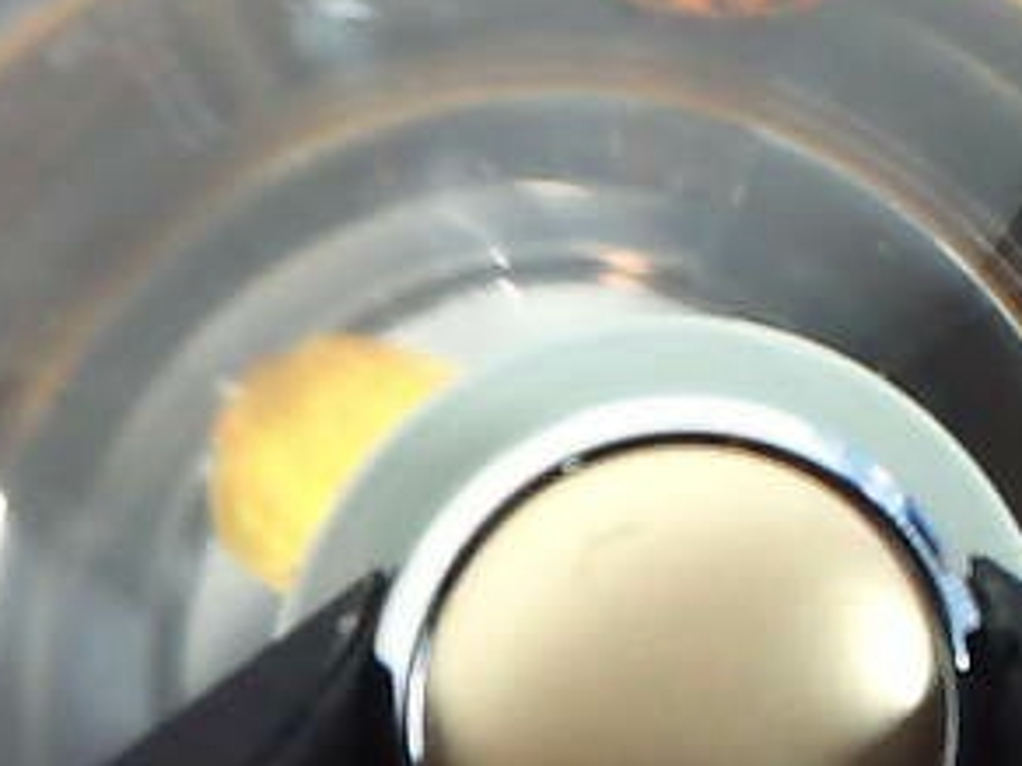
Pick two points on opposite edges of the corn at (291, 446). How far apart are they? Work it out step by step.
True span: about 3.1 cm
Edge pixels: (220, 540), (375, 337)
Apparent span = sqrt((375 - 220)^2 + (540 - 337)^2) = 255 px
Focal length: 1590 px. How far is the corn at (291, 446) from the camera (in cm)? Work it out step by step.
Distance from the camera = focal length * true span / apparent span = 1590 * 3.1 / 255 = 19.3 cm
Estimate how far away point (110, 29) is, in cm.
17.8
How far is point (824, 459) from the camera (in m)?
0.120
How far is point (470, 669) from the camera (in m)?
0.115
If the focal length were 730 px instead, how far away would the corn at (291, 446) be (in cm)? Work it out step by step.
Distance from the camera = focal length * true span / apparent span = 730 * 3.1 / 255 = 8.9 cm
